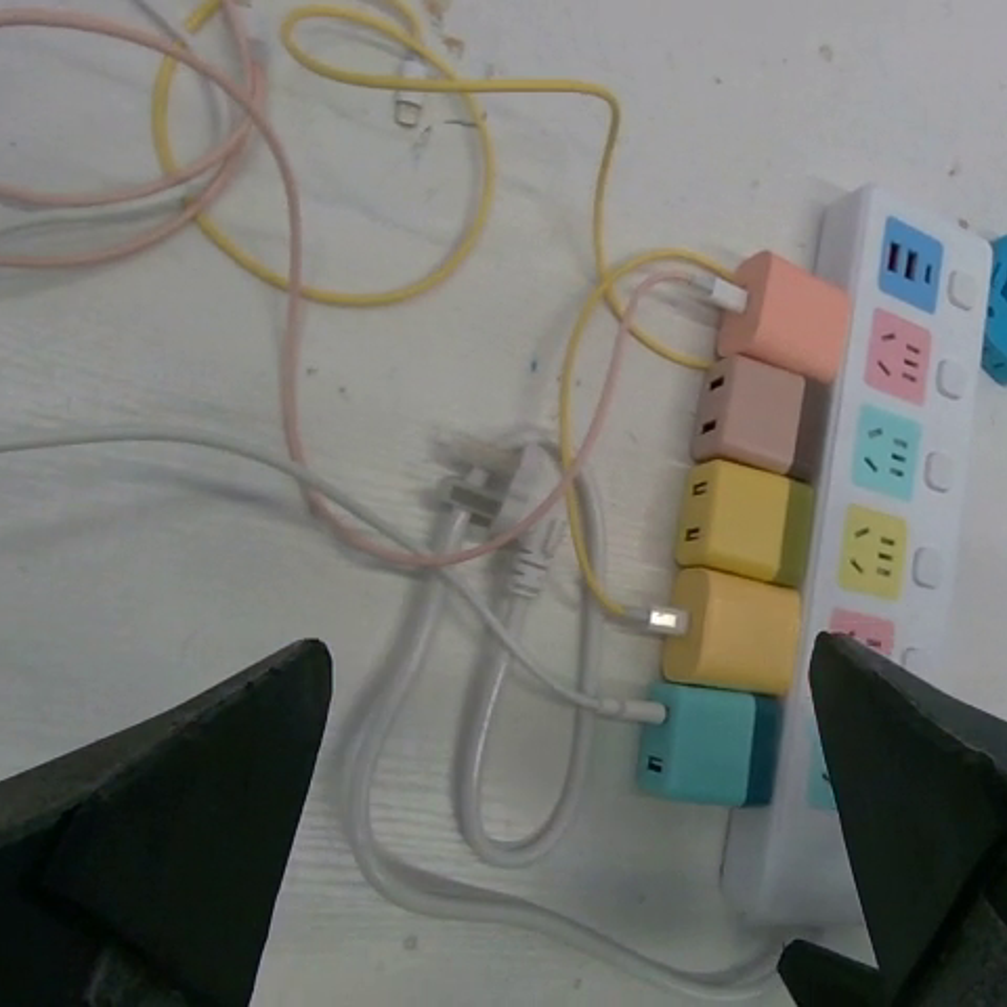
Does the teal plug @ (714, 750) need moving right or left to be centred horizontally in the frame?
left
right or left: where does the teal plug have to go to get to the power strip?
right
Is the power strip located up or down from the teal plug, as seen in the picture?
up
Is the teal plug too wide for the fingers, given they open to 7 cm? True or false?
false
